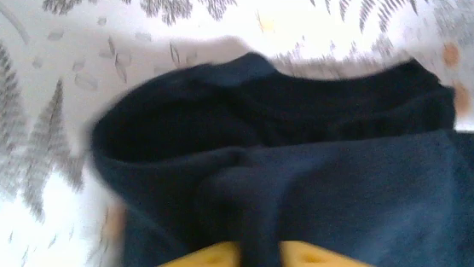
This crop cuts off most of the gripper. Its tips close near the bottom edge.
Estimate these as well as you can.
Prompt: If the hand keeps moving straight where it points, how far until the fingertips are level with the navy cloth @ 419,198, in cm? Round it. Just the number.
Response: 6

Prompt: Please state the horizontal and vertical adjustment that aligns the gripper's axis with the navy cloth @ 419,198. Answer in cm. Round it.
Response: right by 7, then down by 2

